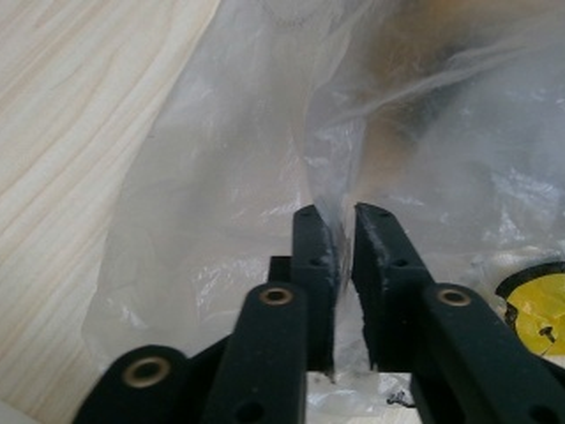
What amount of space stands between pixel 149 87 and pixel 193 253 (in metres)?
0.102

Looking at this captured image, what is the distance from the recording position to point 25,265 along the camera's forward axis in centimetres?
18.9

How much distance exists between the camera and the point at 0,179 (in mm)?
201

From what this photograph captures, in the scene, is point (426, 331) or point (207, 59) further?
point (207, 59)

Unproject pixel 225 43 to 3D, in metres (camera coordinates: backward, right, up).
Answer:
(-0.232, -0.034, 0.102)

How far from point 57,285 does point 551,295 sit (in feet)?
0.773

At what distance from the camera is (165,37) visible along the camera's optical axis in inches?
9.18

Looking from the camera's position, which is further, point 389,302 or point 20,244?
point 20,244

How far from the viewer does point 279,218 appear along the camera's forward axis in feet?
0.650

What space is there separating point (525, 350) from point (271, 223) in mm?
149

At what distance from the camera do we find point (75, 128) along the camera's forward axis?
0.695 feet

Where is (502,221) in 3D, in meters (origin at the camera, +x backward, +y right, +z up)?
(-0.193, 0.115, -0.005)

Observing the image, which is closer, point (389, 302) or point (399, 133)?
point (389, 302)

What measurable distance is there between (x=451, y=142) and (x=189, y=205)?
143mm

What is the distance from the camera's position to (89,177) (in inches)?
8.03

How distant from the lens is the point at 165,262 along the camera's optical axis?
0.190m

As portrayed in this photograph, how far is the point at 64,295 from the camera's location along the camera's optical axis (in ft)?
0.609
